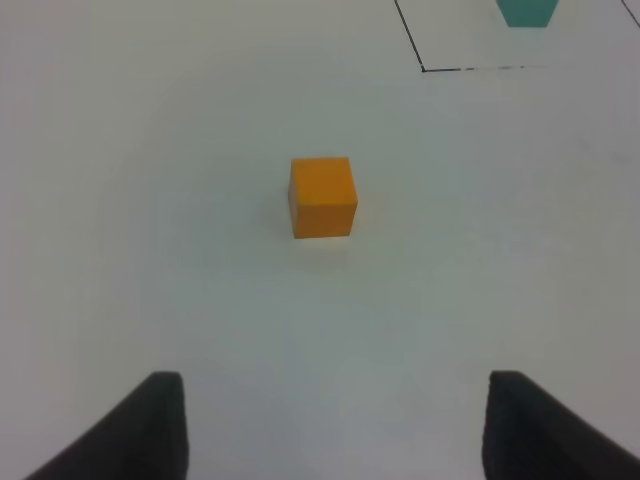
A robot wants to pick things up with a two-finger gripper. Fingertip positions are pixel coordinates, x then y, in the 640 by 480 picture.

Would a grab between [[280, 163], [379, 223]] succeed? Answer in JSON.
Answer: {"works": true}

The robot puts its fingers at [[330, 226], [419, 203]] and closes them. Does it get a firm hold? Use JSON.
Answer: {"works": false, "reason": "finger_hits_object"}

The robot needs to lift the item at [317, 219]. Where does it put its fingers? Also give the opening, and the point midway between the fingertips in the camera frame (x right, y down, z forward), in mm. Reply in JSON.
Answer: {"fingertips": [[277, 208], [364, 206]], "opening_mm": 61, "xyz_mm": [2, -21, 427]}

